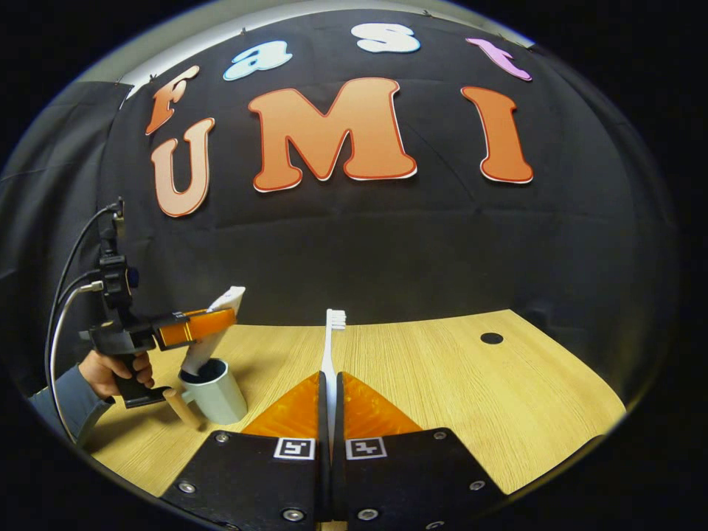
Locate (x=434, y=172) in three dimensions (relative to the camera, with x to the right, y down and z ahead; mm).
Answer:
(170, -215, 431)

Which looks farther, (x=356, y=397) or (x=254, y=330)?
(x=254, y=330)

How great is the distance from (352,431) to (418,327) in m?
0.47

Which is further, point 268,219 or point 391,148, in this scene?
point 268,219

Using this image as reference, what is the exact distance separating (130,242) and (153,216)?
0.17 meters

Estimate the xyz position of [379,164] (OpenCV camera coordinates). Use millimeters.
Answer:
(56, -233, 436)

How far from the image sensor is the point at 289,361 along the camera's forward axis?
396mm

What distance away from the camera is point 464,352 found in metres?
0.38

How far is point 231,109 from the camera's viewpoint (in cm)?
42.0

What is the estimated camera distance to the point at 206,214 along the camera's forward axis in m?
0.51

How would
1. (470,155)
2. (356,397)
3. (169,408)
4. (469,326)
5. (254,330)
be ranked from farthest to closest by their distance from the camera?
1. (254,330)
2. (469,326)
3. (470,155)
4. (169,408)
5. (356,397)

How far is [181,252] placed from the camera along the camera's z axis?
54.0cm

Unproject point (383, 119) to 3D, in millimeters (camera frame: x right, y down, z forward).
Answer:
(71, -348, 402)

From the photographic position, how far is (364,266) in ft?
1.68

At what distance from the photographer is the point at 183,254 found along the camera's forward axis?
0.54 metres

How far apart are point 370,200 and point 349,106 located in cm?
25.0

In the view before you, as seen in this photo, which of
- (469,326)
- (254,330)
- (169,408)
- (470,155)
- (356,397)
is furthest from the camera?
(254,330)

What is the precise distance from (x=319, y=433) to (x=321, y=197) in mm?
473

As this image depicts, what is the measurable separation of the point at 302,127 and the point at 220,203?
0.29 m

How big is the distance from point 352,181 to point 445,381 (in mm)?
452

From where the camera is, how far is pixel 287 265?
52.7cm

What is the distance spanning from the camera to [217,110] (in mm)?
422

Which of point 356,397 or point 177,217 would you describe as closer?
point 356,397
